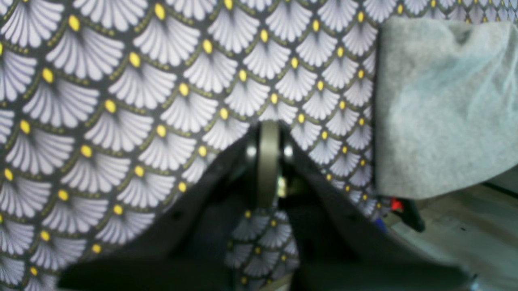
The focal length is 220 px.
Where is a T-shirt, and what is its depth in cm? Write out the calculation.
Position in the image: (441, 108)
Endpoints: (446, 20), (446, 192)
Span in pixels = 192 − 20 = 172 px
Physical span ≈ 15.0 cm
Depth = focal length × physical span ÷ span in pixels = 220 × 15.0 ÷ 172 = 19.2 cm
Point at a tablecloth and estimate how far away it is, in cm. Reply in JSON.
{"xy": [122, 121], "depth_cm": 12.2}
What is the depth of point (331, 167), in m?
0.189
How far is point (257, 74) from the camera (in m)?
0.141
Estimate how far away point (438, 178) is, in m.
0.196
